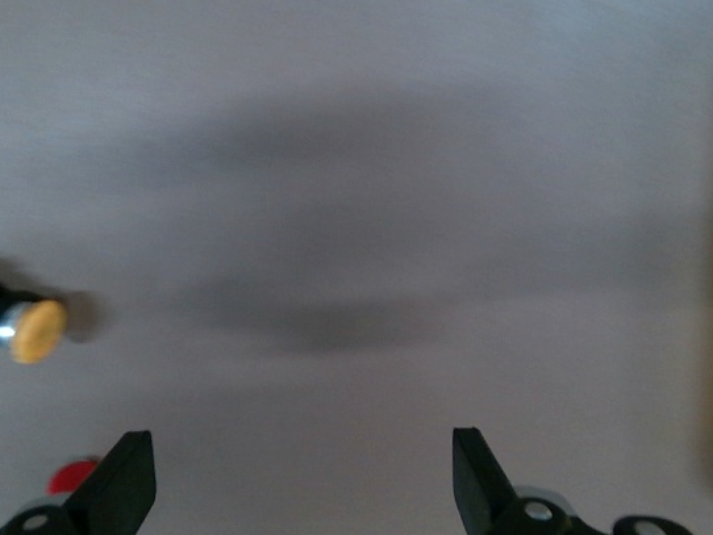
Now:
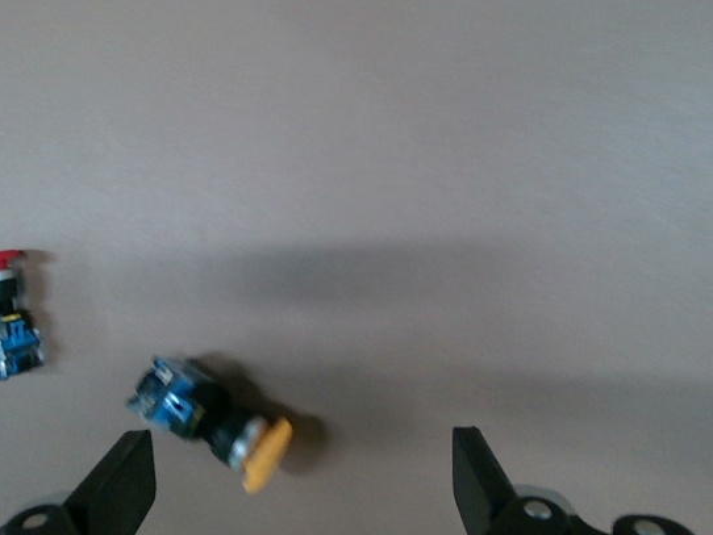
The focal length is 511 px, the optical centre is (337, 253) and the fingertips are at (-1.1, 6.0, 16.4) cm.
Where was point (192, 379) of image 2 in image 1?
out of view
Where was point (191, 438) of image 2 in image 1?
out of view
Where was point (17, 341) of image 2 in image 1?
out of view
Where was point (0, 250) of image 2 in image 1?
out of view
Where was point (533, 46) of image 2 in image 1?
out of view
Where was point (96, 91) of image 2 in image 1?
out of view
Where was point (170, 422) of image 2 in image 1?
out of view
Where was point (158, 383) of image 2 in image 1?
out of view
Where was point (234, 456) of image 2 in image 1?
[2, 338]
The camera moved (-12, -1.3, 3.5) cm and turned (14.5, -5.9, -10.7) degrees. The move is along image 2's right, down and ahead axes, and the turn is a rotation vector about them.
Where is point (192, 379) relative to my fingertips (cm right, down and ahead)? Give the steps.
Same point in image 1: out of view, so can't triangulate
Depth by eye ≈ 26.4 cm
Right of the camera = (x - centre x) · depth / focal length = (192 - 337) · 26.4 / 511 = -7.5 cm
Down from the camera = (y - centre y) · depth / focal length = (379 - 253) · 26.4 / 511 = 6.5 cm
Offset = (right, down, depth) - fingertips = (-7.5, 6.5, 26.4) - (-1.1, 6.0, 16.4) = (-6.4, 0.5, 10.0) cm
Would the fingertips close on that exact spot? no
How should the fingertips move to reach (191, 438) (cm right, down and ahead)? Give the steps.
Same point in image 1: out of view, so can't triangulate
Depth by eye ≈ 25.5 cm
Right of the camera = (x - centre x) · depth / focal length = (191 - 337) · 25.5 / 511 = -7.3 cm
Down from the camera = (y - centre y) · depth / focal length = (438 - 253) · 25.5 / 511 = 9.2 cm
Offset = (right, down, depth) - fingertips = (-7.3, 9.2, 25.5) - (-1.1, 6.0, 16.4) = (-6.2, 3.2, 9.1) cm
Would the fingertips close on that exact spot? no
